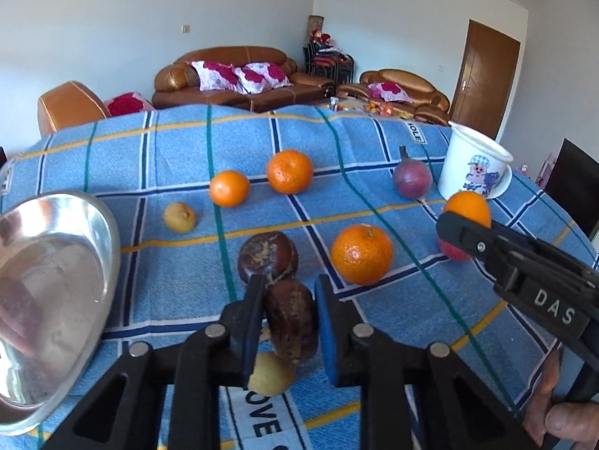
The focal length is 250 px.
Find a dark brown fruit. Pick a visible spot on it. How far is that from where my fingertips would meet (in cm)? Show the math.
Where the fingertips would meet: pixel (289, 284), depth: about 13.1 cm
Dark brown fruit: pixel (270, 254), depth: about 16.4 cm
Ahead = object depth - fingertip depth = 16.4 - 13.1 = 3.3 cm
Right of the fingertips: about -1.2 cm
Down from the fingertips: about -1.2 cm
Distance = sqrt(ahead^2 + right^2 + down^2) = sqrt(3.3^2 + (-1.2)^2 + (-1.2)^2) = 3.7 cm
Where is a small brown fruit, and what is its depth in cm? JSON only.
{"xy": [180, 218], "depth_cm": 19.8}
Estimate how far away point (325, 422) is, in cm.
10.2
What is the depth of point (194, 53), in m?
2.087
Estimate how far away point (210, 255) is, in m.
0.193
